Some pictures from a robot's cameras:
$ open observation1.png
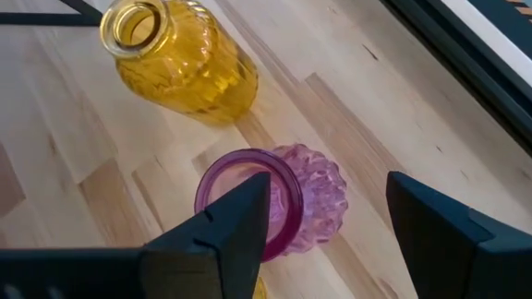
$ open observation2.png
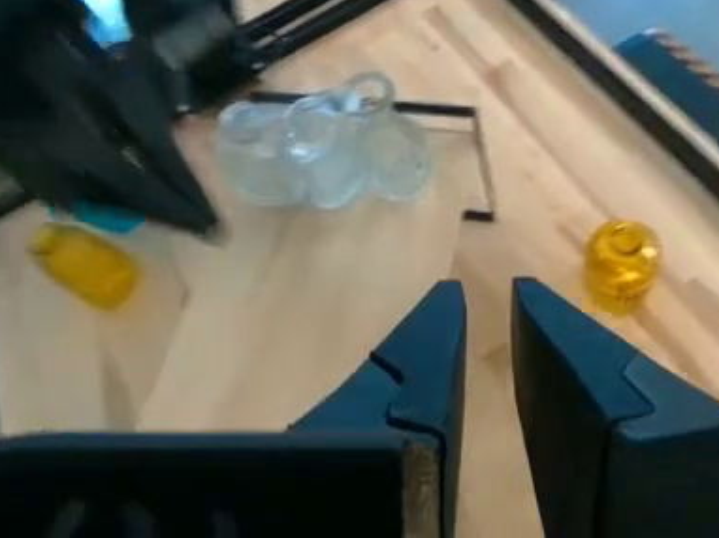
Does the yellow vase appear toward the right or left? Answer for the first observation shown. left
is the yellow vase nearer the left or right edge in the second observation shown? right
